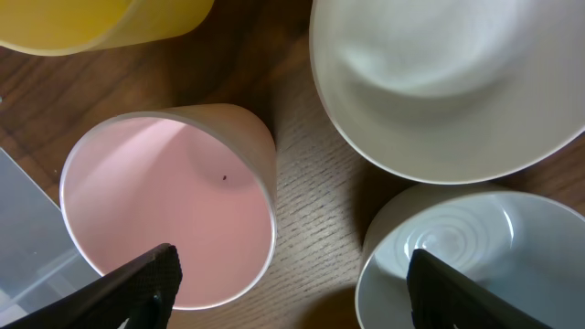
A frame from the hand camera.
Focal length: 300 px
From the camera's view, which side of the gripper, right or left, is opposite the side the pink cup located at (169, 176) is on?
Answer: right
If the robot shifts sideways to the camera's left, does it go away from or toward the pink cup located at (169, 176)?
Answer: toward
